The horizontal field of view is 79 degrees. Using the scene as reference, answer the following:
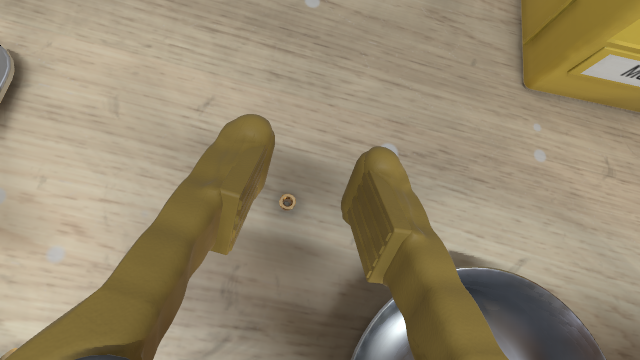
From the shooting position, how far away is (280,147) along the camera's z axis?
0.865 feet

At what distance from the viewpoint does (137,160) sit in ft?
0.805

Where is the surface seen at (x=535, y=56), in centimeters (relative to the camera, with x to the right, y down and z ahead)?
(16.7, -9.5, 29.9)

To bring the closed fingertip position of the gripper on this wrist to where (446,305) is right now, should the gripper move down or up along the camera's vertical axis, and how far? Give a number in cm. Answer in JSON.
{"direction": "down", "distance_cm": 3.2}

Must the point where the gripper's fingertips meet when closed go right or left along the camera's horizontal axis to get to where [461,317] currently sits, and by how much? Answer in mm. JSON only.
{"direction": "right", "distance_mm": 34}

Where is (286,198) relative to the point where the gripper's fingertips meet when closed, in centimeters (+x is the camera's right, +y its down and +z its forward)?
(-1.8, 1.6, 11.0)

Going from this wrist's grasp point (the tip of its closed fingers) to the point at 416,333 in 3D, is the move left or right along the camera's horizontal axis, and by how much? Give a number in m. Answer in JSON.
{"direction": "right", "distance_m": 0.027}

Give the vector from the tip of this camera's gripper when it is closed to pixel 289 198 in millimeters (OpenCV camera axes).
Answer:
(-16, 16, 110)

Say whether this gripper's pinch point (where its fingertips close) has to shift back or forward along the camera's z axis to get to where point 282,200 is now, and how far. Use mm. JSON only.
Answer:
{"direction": "forward", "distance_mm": 106}

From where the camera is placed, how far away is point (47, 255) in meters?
0.223

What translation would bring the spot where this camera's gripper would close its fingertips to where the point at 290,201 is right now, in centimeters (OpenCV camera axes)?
(-1.5, 1.8, 11.4)

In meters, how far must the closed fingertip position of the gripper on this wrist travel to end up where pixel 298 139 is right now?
0.134

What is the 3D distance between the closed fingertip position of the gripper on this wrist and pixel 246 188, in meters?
0.038

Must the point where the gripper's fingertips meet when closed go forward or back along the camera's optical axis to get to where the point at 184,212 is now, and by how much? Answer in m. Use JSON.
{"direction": "back", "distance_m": 0.049}

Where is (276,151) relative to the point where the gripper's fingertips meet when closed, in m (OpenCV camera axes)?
(-0.026, -0.015, 0.127)

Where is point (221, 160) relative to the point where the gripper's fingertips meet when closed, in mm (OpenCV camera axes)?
(-23, -1, -30)

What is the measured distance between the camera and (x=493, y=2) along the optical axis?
330mm
